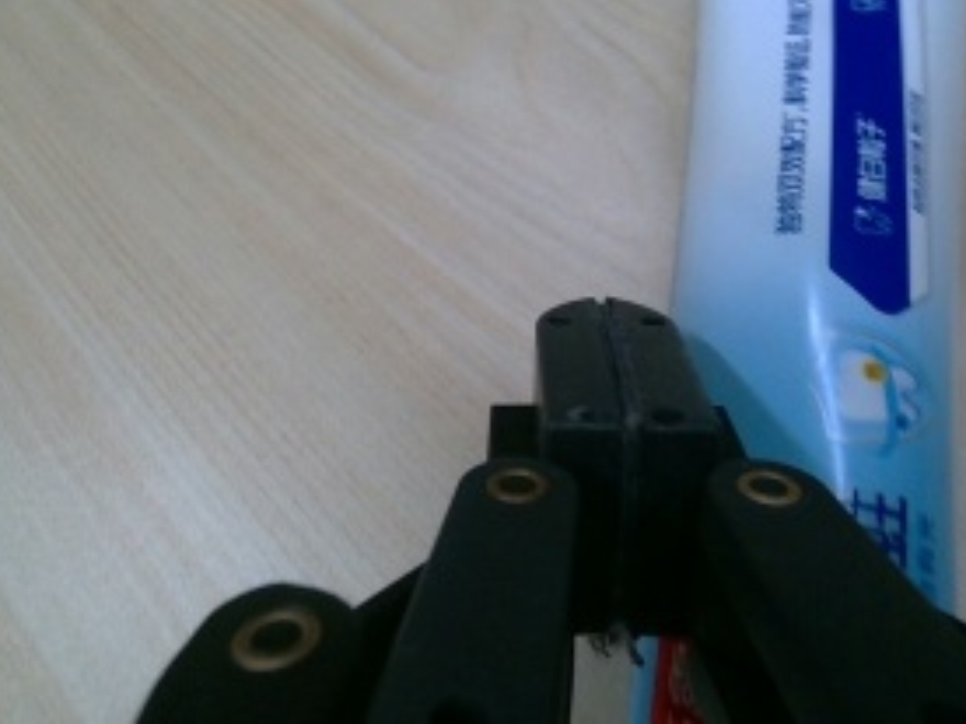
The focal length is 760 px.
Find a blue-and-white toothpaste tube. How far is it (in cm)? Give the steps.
Location: (817, 274)
Edges: (679, 235), (955, 246)
Size in pixels = √((955 − 679)² + (246 − 235)²) = 276 px
Physical size ≈ 4.0 cm
Depth = focal length × physical size ÷ size in pixels = 760 × 4.0 ÷ 276 = 11.0 cm
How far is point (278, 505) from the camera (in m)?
0.131
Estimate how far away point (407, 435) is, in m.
0.133
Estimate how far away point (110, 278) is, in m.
0.154
